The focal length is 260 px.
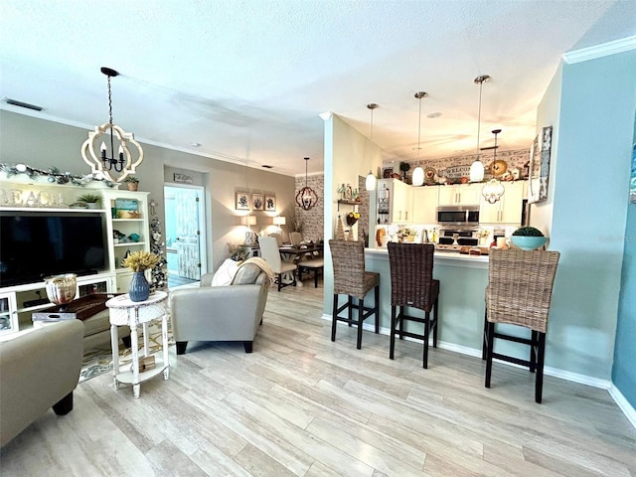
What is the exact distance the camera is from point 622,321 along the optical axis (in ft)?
6.73

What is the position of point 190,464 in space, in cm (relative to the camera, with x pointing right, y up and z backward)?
(-73, -129, -151)

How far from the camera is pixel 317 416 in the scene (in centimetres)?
188

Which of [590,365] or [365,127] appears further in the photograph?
[365,127]

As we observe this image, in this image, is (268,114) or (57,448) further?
(268,114)

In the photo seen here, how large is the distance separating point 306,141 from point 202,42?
276 centimetres

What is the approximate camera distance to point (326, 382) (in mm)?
2281

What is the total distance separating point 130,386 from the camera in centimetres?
220

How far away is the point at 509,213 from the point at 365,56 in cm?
453

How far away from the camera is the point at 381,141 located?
185 inches

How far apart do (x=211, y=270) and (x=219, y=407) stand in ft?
13.9

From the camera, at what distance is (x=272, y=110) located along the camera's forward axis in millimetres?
3377

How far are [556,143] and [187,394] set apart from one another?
3.76m

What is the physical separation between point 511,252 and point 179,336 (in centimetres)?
310

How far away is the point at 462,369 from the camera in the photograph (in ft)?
8.12

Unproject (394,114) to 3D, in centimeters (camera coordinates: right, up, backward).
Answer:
(100, 163, -346)

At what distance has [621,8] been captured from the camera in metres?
1.66

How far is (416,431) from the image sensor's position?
175 centimetres

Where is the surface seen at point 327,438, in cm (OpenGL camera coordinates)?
(6, -128, -169)

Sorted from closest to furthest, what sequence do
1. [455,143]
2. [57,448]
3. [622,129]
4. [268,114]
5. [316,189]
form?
[57,448] → [622,129] → [268,114] → [455,143] → [316,189]

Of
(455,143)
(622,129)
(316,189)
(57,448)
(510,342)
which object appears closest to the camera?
(57,448)

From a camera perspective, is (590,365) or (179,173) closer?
(590,365)

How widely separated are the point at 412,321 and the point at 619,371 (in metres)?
1.59
